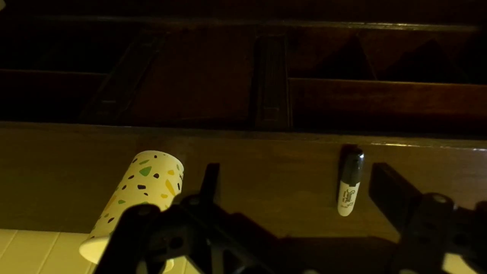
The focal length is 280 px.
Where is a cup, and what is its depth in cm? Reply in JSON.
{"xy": [133, 194], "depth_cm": 27.3}
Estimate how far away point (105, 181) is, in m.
0.37
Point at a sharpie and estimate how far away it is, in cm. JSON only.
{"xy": [350, 183], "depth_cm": 31.0}
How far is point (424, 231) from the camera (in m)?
0.09
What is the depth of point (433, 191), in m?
0.34
